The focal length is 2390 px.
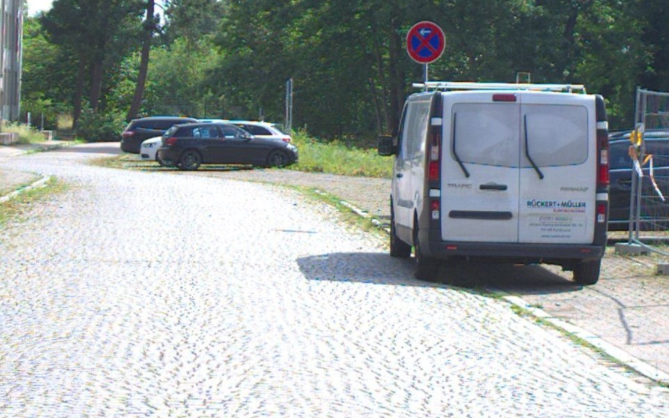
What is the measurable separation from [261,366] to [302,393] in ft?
4.01

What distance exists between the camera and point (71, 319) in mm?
17360

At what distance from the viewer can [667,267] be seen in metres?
26.2

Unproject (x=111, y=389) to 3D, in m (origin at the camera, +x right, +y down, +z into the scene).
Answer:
(-1.23, 0.99, 13.23)

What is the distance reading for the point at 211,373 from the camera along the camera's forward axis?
46.2ft

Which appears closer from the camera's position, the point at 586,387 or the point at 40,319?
the point at 586,387

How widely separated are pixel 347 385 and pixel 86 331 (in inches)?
124

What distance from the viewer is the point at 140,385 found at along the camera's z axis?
13379 millimetres

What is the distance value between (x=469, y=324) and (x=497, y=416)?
17.8ft

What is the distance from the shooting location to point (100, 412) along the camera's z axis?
12090 mm

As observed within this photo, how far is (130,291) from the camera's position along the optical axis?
2024cm

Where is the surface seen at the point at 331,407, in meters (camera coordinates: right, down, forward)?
(-0.01, 1.05, 12.80)

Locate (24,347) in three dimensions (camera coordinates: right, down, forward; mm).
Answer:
(-1996, 886, 15344)

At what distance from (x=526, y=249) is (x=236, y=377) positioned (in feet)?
32.6

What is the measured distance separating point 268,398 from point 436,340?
3822mm

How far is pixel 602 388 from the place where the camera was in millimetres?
14681

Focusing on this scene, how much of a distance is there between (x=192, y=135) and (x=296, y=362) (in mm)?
57672

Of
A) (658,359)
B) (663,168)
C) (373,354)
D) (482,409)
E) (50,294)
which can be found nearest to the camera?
(482,409)

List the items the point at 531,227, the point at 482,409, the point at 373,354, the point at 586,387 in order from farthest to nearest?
1. the point at 531,227
2. the point at 373,354
3. the point at 586,387
4. the point at 482,409

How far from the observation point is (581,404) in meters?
13.7

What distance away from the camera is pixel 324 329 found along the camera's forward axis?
17.1 meters

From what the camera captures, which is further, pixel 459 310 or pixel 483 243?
pixel 483 243
